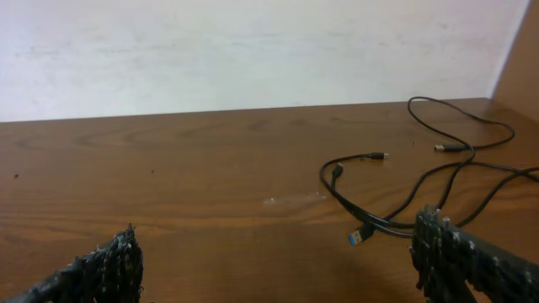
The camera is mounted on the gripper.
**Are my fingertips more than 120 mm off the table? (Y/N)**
Y.

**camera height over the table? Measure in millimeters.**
About 246 mm.

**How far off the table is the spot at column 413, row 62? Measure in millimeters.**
About 88 mm.

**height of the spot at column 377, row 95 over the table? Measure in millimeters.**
About 16 mm.

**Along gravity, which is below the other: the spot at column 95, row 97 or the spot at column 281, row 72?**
The spot at column 95, row 97.

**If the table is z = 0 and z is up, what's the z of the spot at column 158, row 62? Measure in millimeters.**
About 112 mm.

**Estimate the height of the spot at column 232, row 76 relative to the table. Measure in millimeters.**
About 75 mm.

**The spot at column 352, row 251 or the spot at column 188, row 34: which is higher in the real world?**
The spot at column 188, row 34.

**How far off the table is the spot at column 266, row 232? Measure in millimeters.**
About 0 mm.

